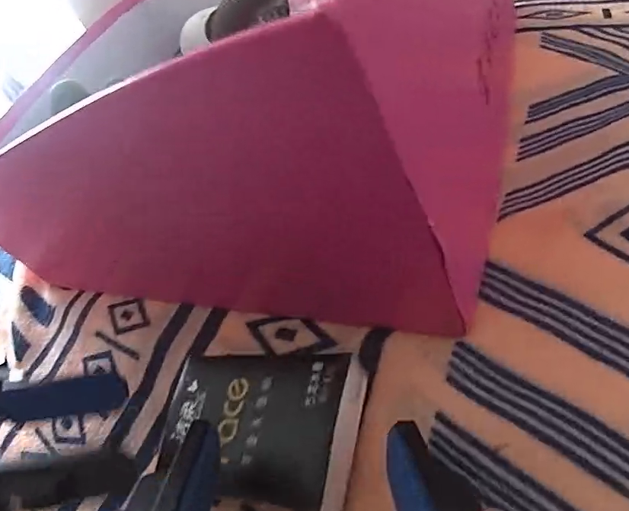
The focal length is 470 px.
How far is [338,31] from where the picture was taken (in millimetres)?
70

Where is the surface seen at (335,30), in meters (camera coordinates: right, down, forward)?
(0.004, -0.036, 0.069)

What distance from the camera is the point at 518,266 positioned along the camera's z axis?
0.145m

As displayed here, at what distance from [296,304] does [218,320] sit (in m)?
0.047

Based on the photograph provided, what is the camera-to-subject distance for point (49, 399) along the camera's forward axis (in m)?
0.155

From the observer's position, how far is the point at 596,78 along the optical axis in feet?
0.598

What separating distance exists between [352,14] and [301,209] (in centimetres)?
5.1

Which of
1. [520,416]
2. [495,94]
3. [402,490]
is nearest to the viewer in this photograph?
[402,490]

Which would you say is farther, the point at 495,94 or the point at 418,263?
the point at 495,94

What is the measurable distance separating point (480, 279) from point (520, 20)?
0.624 ft

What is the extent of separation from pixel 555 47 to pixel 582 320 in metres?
0.164

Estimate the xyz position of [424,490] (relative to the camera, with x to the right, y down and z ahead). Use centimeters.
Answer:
(2.2, 4.6, 8.2)

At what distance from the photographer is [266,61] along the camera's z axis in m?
0.079

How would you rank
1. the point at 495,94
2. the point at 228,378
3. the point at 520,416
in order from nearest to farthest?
the point at 520,416, the point at 228,378, the point at 495,94

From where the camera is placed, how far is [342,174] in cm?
9.7

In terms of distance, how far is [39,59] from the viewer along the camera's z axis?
2.077 m

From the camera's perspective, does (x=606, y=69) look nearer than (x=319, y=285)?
No

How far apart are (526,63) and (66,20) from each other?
2.563 meters

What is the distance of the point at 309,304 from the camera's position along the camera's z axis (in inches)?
6.20

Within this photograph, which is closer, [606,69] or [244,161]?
[244,161]

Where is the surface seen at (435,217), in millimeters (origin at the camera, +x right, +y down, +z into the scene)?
(28, -9, 106)

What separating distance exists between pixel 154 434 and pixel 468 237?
13.8cm

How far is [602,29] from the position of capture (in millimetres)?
203
